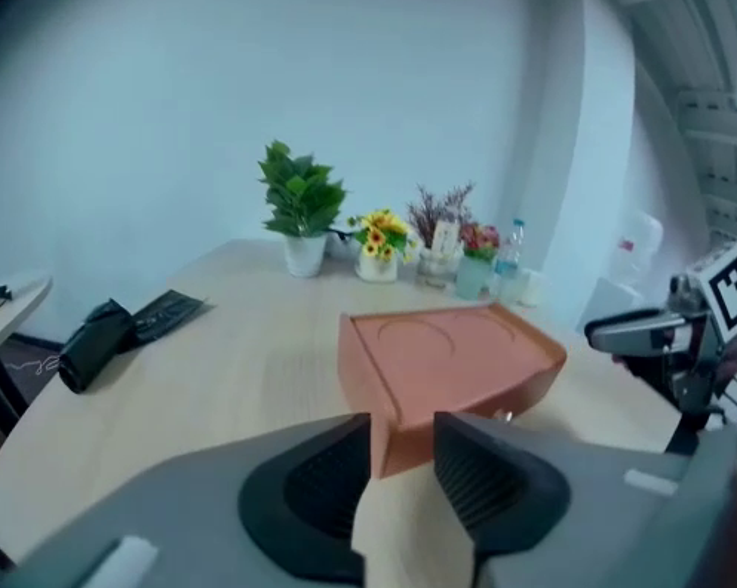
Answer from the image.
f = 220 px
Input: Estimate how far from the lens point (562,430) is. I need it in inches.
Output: 7.3 inches
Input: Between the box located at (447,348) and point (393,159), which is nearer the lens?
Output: The box located at (447,348)
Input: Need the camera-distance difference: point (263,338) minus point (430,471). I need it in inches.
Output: 6.0 inches
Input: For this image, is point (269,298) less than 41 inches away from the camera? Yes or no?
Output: Yes
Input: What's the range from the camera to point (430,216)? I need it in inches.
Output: 22.9 inches
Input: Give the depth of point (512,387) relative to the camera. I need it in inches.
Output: 6.7 inches
